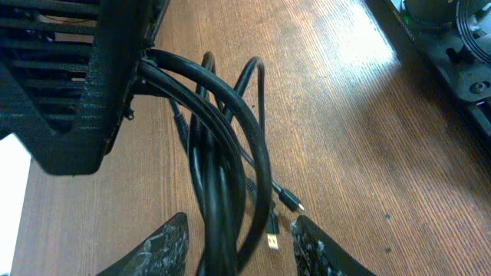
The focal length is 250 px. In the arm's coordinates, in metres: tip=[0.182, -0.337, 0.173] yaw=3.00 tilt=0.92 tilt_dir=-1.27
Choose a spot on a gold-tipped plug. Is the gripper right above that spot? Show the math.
Gold-tipped plug: pixel (273, 241)
Where the gripper would land: (243, 226)
Gap right in the image ≈ -0.064 m (measured parallel to the ground, though from here the point appears right of the landing spot)
Gap up in the image ≈ -0.015 m
Image right, in the arm's axes = (cos(yaw), sin(yaw)) = (cos(3.00), sin(3.00)) = (-0.990, 0.141)
Image up, in the arm's axes = (-sin(yaw), cos(yaw)) = (-0.141, -0.990)
Move = gap right · image right + gap up · image up = -0.064 · (-0.990, 0.141) + (-0.015) · (-0.141, -0.990) = (0.065, 0.006) m
Target = tip + move = (0.182, -0.337) + (0.065, 0.006) = (0.247, -0.331) m
Distance to move = √(0.065² + 0.006²) = 0.065 m
Lined up (within 0.02 m)? 0.065 ≥ 0.02, so no
